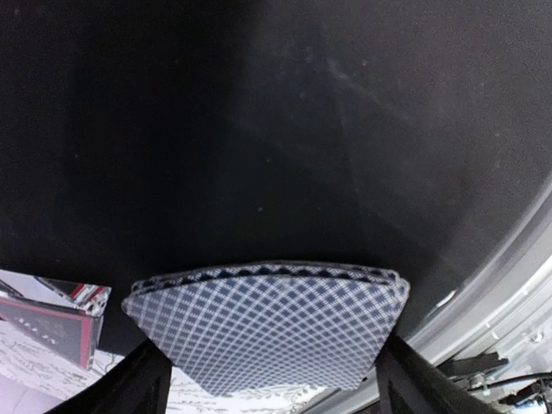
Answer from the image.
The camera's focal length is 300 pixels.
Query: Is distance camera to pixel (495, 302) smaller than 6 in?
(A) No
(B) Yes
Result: (B)
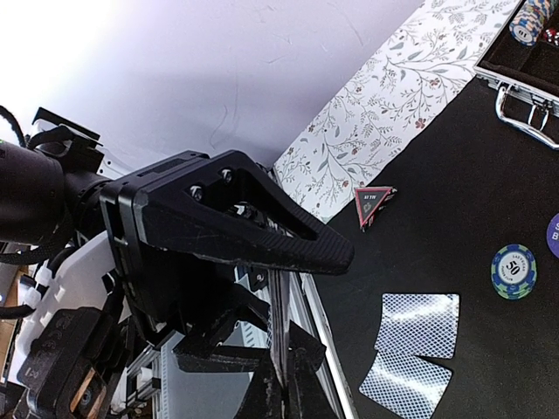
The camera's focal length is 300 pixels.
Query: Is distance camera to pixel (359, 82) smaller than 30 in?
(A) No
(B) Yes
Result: (B)
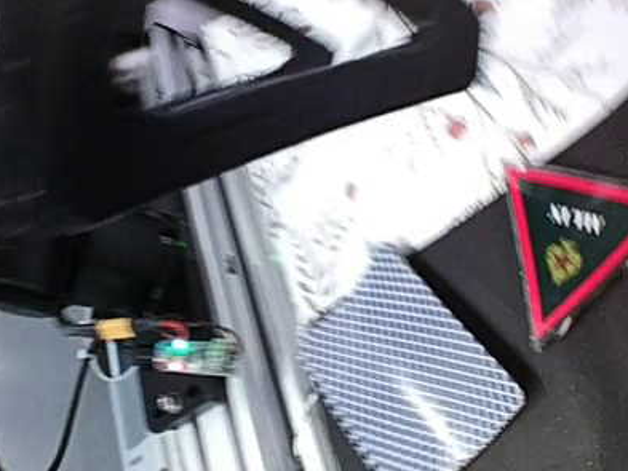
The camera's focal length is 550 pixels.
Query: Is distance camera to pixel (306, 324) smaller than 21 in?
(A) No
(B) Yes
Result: (B)
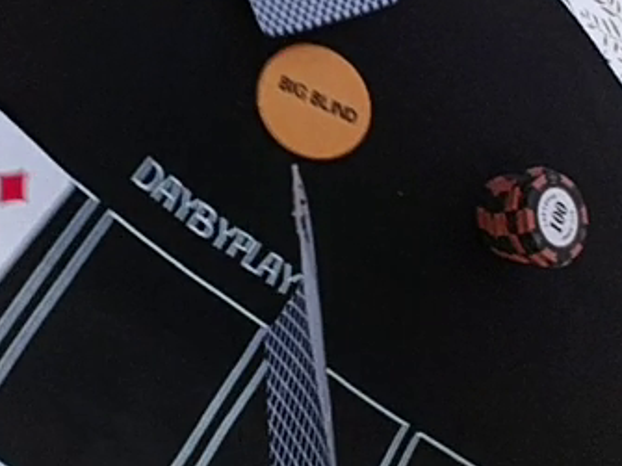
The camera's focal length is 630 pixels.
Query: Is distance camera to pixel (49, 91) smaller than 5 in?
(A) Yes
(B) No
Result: (B)
